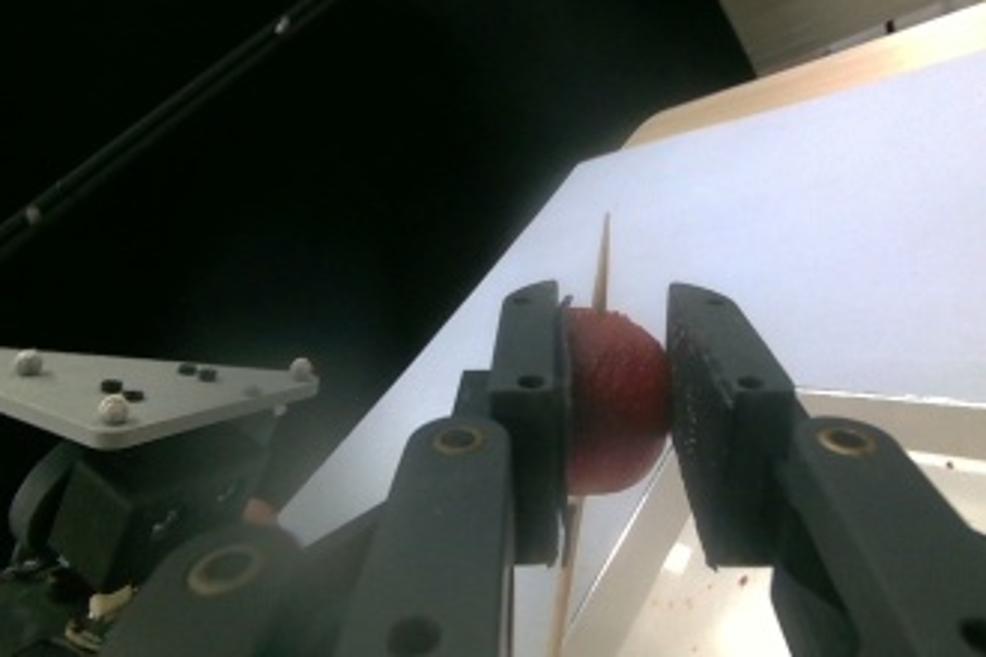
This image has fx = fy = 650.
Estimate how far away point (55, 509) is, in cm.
14.6
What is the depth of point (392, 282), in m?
1.107
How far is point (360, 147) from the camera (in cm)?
111.1
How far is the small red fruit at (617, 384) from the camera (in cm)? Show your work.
Actual size ≈ 2.8 cm
Edge pixels: (616, 314), (619, 487)
Size in pixels = √((619 − 616)² + (487 − 314)²) = 173 px
Depth = focal length × actual size ÷ size in pixels = 650 × 2.8 ÷ 173 = 10.5 cm
